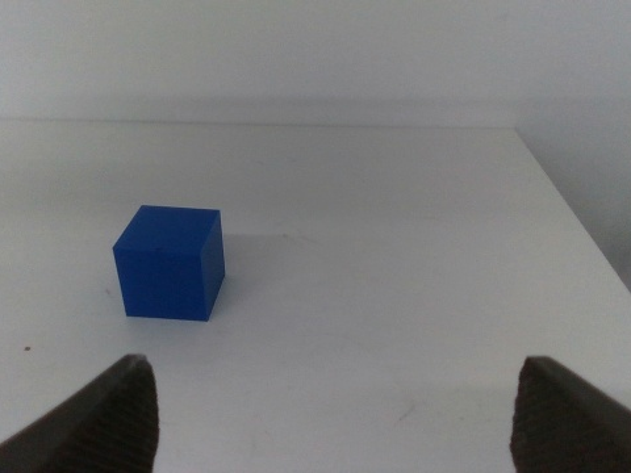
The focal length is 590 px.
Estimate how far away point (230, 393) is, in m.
0.313
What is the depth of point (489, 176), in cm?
53.6
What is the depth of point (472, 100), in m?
0.621
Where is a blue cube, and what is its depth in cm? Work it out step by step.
Pixel: (168, 247)
Edge pixels: (165, 317), (172, 208)
Apparent size = √((172 - 165)² + (317 - 208)²) = 109 px
True size ≈ 6.8 cm
Distance from the camera = focal length × true size / apparent size = 590 × 6.8 / 109 = 36.8 cm
